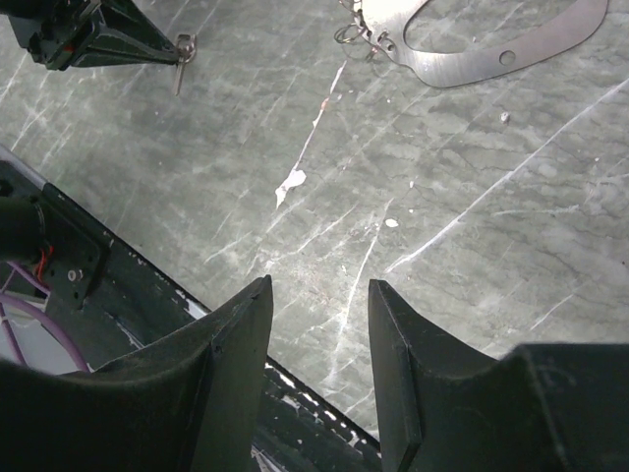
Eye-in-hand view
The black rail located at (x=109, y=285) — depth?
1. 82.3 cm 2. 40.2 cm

2

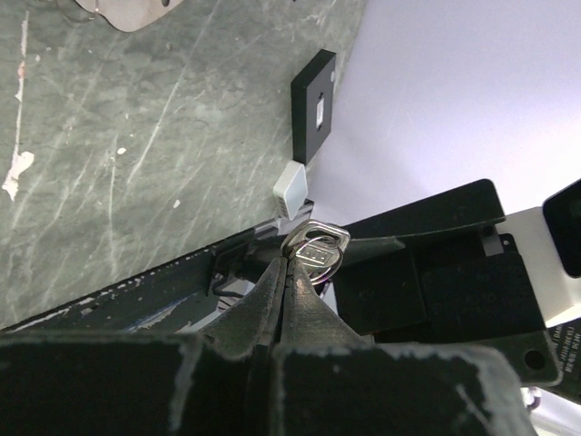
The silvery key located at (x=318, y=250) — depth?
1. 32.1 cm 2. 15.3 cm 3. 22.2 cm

2

